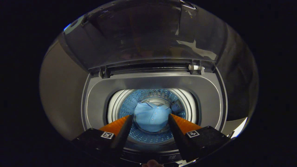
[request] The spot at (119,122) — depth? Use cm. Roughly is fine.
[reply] 11 cm
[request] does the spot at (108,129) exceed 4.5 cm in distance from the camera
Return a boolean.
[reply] true
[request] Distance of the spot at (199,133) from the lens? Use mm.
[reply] 58 mm
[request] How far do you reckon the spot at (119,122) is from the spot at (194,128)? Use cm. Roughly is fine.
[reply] 12 cm
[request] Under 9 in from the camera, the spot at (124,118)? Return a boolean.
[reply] true
